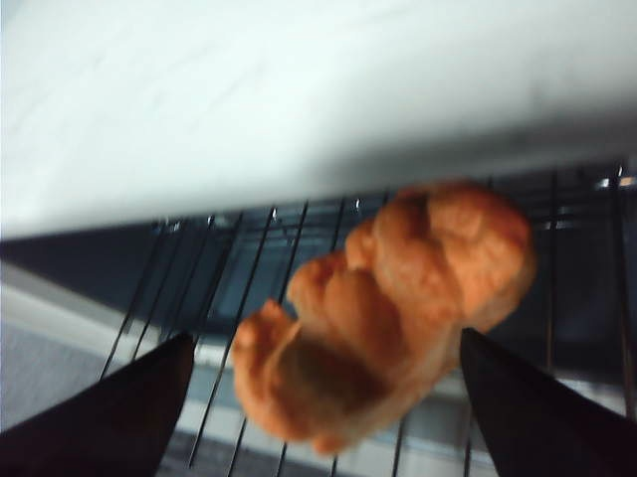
Prompt: How far should you strafe to line up with the golden-orange bread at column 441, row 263?
Response: right: 3.1 cm

Prompt: Give the depth of the golden-orange bread relative to the camera.
Response: 12.4 cm

